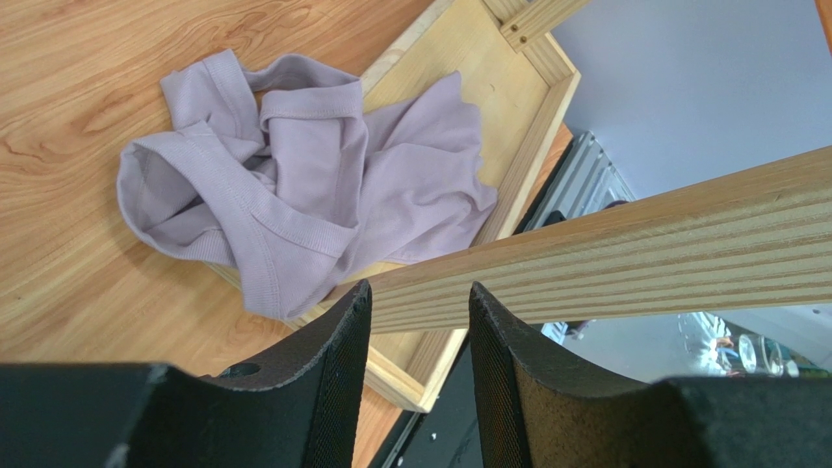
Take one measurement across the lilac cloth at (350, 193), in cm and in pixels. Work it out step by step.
Actual size ≈ 37.6 cm
Opposite edges: (119, 167), (491, 210)
Size in the image = √((491 - 119)² + (210 - 167)²) = 374 px
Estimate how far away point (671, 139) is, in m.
0.685
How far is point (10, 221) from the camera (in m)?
0.278
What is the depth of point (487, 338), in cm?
10.8
